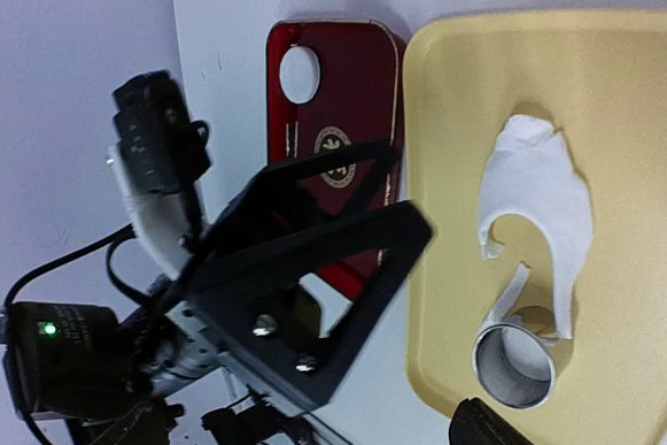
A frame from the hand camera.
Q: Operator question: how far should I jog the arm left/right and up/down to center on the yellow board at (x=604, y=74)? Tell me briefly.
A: About 149 millimetres to the right and 88 millimetres up.
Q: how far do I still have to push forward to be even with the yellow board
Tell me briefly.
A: 113 millimetres from the fingertips.
